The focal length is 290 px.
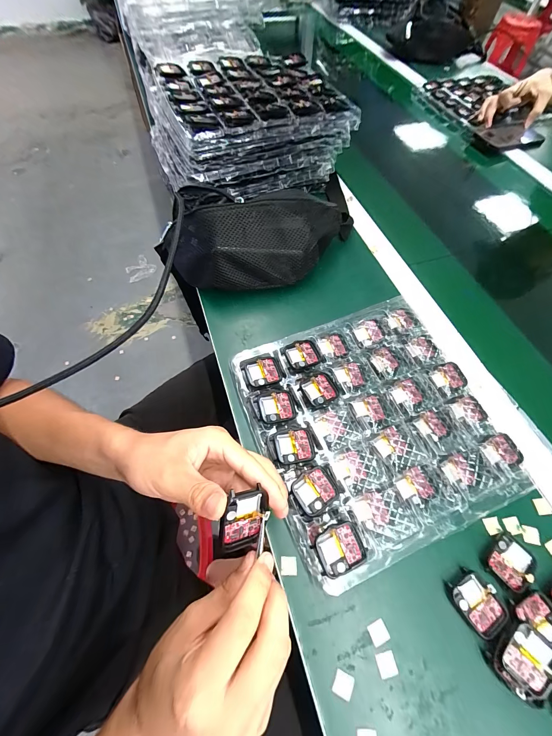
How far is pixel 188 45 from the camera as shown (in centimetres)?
58.2

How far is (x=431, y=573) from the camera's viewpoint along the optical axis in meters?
0.28

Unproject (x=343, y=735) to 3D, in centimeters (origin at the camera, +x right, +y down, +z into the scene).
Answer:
(5.5, 29.8, 23.2)

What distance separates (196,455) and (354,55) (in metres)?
1.55

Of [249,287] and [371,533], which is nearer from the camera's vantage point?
[371,533]

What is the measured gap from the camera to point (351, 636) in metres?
0.26

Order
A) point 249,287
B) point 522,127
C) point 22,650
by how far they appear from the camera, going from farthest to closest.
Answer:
point 522,127 > point 249,287 > point 22,650

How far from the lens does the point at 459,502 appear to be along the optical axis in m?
0.29

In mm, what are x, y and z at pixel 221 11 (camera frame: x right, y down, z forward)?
(-111, -721, 578)

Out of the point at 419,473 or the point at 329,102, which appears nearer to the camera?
the point at 419,473

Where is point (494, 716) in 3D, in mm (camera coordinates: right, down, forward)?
(181, 288, 236)

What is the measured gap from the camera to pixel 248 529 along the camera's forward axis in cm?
22.1

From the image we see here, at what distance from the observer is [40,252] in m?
1.45

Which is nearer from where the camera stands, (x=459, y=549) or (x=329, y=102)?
(x=459, y=549)

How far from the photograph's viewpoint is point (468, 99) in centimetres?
73.8

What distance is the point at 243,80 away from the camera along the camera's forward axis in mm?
478

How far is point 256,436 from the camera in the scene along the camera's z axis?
0.33 metres

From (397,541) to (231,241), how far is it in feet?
1.30

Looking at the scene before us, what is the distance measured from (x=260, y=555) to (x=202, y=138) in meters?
0.51

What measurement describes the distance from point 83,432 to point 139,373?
1000 mm

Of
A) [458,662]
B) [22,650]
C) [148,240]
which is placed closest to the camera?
[22,650]

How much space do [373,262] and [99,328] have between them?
1192 mm

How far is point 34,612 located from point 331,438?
1.004 feet
